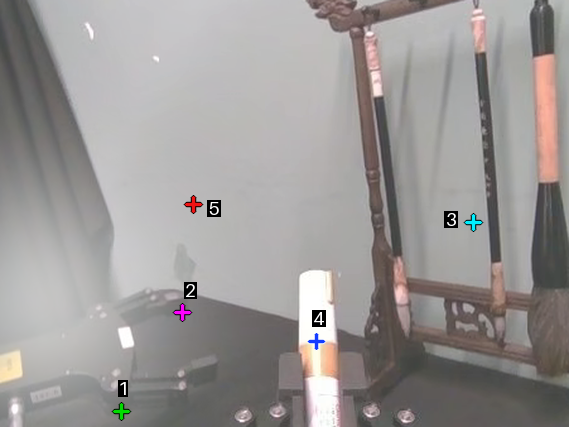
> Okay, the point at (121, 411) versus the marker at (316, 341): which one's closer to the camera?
The marker at (316, 341) is the nearer one.
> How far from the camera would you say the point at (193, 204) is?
Maybe 759 mm.
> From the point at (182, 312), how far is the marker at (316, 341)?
Straight line: 262 mm.
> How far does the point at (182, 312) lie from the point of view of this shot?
It's 403 mm away.
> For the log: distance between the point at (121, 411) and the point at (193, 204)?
Somewhere around 453 mm.
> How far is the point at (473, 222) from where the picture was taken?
It's roughly 447 mm from the lens.
